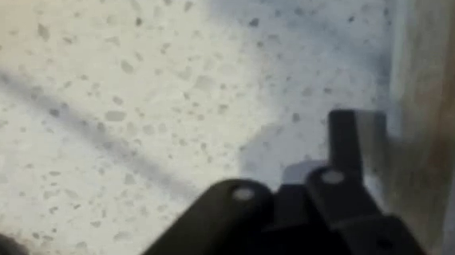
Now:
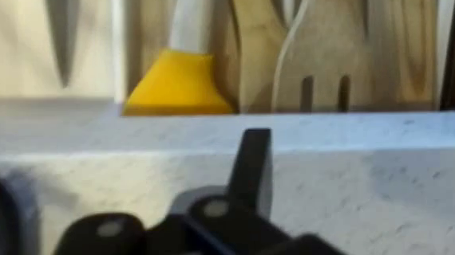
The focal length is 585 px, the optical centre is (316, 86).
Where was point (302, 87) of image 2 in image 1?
out of view
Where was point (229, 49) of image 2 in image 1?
out of view
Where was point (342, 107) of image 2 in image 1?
out of view
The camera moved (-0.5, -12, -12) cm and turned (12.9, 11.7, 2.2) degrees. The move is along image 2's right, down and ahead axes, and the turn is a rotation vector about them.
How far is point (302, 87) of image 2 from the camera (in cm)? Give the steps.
In image 1: out of view, so can't triangulate
Depth by eye ≈ 31.3 cm
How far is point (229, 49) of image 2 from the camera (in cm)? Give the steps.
In image 1: out of view, so can't triangulate
Depth by eye ≈ 32.3 cm
